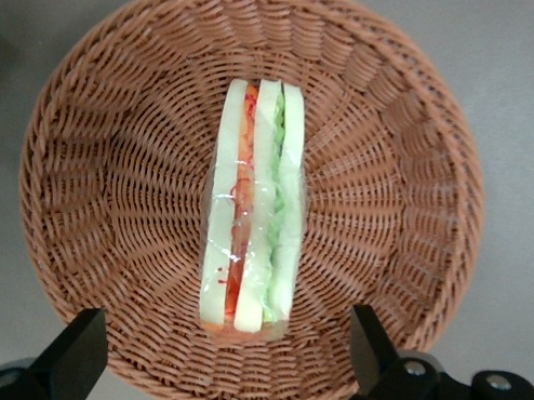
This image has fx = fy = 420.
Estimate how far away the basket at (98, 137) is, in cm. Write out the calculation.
Actual size ≈ 29.1 cm
Opposite edges: (61, 316), (435, 74)
Apparent size = √((435 − 61)² + (316 − 74)²) = 445 px
Distance = focal length × actual size / apparent size = 420 × 29.1 / 445 = 27.5 cm
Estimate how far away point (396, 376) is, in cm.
10.5
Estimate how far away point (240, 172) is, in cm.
22.9
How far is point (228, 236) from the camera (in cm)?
21.0
